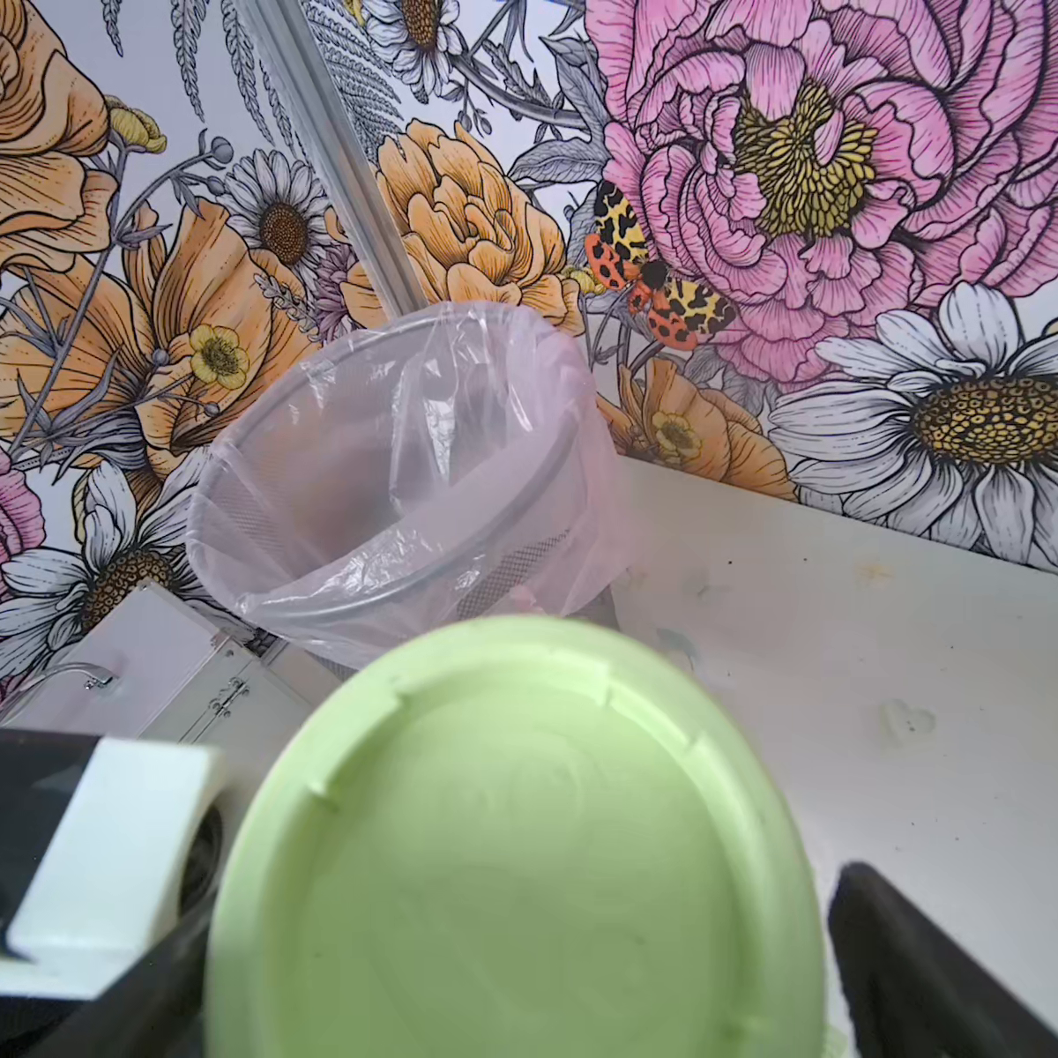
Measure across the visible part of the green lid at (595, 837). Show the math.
Physical span: about 7.6 cm
Opposite edges: (237, 837), (797, 837)
Span in pixels = 797 - 237 = 560 px
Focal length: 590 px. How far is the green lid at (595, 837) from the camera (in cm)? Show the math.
Distance = focal length * physical span / span in pixels = 590 * 7.6 / 560 = 8.0 cm
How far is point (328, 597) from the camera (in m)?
0.282
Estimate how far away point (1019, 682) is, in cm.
45.1
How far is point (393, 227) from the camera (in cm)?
68.5
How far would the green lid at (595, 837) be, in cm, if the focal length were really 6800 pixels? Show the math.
Distance = focal length * physical span / span in pixels = 6800 * 7.6 / 560 = 92.3 cm
